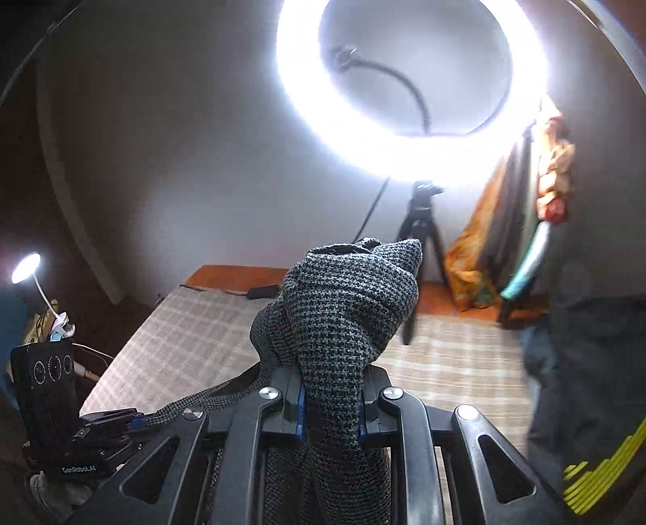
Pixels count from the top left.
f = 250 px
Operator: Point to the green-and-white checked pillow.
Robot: Green-and-white checked pillow not found.
